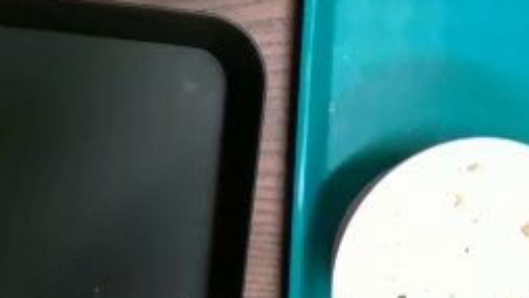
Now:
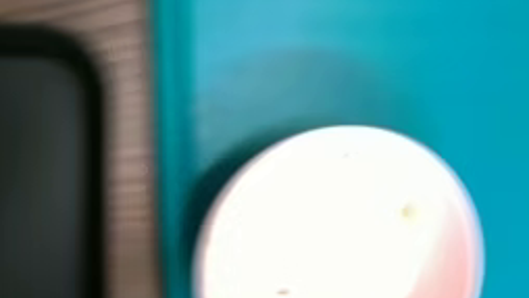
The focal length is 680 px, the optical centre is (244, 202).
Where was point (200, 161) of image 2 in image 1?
[332, 159]
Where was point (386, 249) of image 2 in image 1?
[508, 264]
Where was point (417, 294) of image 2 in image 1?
out of view
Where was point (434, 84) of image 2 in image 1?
out of view
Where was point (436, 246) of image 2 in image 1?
out of view
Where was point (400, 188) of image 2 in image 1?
out of view
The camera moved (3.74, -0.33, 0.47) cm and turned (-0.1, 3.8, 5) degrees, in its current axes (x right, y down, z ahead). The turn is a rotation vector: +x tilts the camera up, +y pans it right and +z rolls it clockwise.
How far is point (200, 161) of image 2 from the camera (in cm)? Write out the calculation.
Same point in image 1: (332, 159)
Lens distortion: small
Corrected for the turn = (332, 159) rotated by (0.1, -3.8, -5) degrees = (282, 153)
Disparity in x = 282 - 200 = 82 px
Pixels from centre = 282 - 244 = 38 px
Depth = (focal length * move right - pixels from centre * move ahead) / disparity = (680 * 3.74 - 38 * 0.47) / 82 = (2543.2 - 17.86) / 82 = 2525.34 / 82 = 30.8 cm
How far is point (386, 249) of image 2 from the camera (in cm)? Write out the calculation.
Same point in image 1: (508, 264)
Lens distortion: small
Corrected for the turn = (508, 264) rotated by (0.1, -3.8, -5) degrees = (462, 241)
Disparity in x = 462 - 386 = 76 px
Pixels from centre = 462 - 244 = 218 px
Depth = (focal length * move right - pixels from centre * move ahead) / disparity = (680 * 3.74 - 218 * 0.47) / 76 = (2543.2 - 102.46) / 76 = 2440.74 / 76 = 32.1 cm
